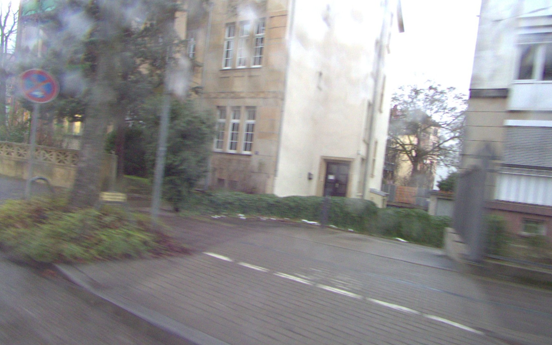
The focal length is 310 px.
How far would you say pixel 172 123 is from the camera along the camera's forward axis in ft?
28.1

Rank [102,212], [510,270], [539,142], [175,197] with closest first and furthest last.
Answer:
1. [102,212]
2. [510,270]
3. [175,197]
4. [539,142]

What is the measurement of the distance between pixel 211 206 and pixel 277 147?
594 cm

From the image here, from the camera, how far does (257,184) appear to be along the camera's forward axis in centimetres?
1464

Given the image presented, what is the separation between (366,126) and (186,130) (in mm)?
14909

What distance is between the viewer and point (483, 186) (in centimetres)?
593

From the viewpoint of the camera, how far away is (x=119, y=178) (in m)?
11.5

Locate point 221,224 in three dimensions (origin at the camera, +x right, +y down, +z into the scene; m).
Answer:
(-1.40, 1.27, 7.93)

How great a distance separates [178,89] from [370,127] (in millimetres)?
17546

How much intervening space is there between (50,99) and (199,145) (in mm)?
3587

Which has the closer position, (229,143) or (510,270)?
(510,270)

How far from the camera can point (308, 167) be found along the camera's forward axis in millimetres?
18812

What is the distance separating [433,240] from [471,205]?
451 inches

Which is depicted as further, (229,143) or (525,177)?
(229,143)

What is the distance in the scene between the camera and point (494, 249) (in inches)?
247

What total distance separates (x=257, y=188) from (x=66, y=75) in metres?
8.23

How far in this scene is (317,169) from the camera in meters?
19.7

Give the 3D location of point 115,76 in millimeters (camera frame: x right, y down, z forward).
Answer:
(-2858, -1647, 5601)

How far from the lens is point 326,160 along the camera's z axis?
64.6 ft

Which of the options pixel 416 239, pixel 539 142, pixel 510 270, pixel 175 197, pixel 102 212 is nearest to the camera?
pixel 102 212

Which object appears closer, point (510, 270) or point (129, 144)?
point (510, 270)

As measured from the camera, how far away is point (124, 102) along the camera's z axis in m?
9.49

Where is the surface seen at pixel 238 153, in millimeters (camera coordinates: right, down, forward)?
(-1823, -880, 15232)
